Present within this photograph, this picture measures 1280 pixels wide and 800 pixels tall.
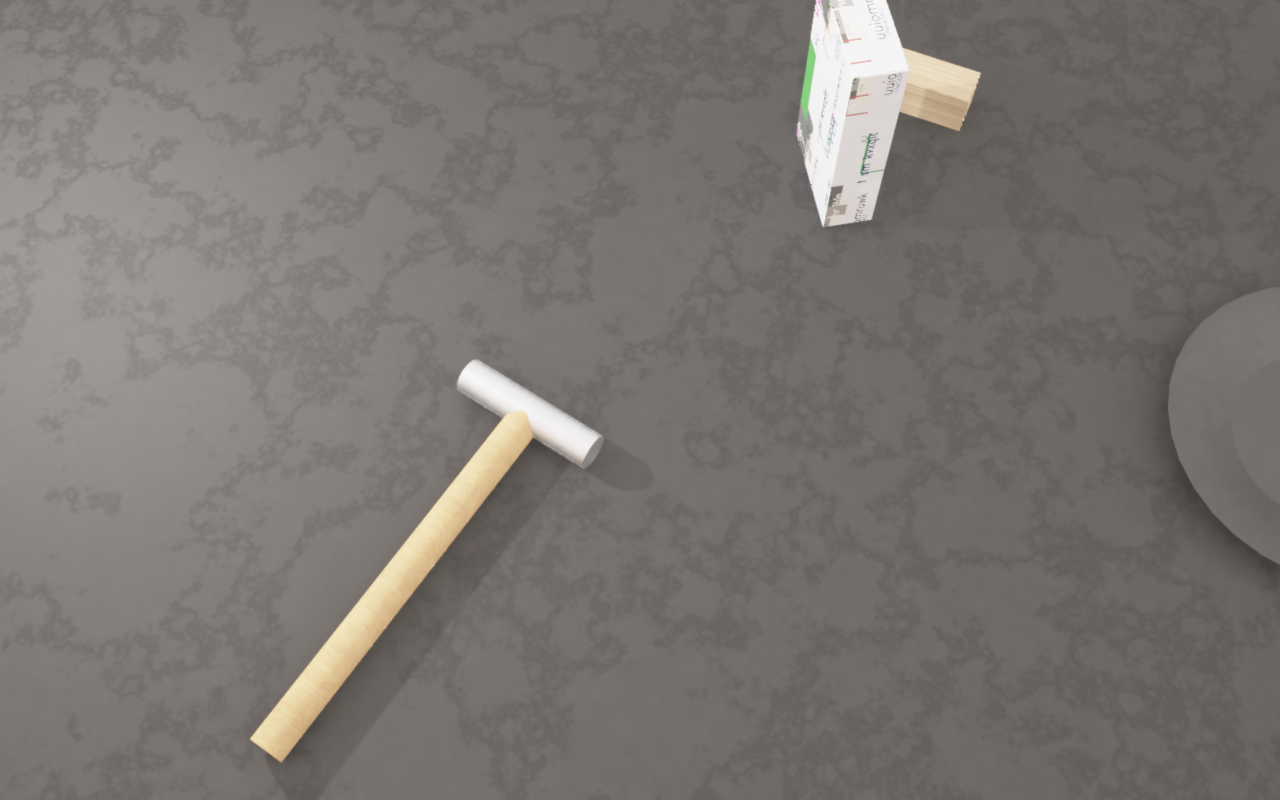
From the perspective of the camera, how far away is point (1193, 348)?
37.50 inches

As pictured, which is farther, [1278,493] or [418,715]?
[1278,493]

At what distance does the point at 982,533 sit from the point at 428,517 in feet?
1.250

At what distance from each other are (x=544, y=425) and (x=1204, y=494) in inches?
17.92

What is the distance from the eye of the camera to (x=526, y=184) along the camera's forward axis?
3.431 ft

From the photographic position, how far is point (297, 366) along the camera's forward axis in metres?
0.977

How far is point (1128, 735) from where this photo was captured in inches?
33.50

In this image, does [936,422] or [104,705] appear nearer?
[104,705]

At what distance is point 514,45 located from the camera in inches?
43.62

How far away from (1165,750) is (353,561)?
0.549m

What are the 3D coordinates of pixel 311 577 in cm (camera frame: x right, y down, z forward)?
(-22.5, 12.2, 90.5)

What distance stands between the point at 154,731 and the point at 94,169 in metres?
0.462

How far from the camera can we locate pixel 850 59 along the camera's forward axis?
0.873 metres

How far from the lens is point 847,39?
2.890 ft

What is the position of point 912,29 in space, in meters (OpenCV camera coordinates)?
(0.229, -0.311, 1.110)

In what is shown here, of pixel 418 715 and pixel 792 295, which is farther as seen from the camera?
pixel 792 295

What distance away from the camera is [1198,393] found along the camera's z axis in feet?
3.093

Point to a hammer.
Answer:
(428,542)
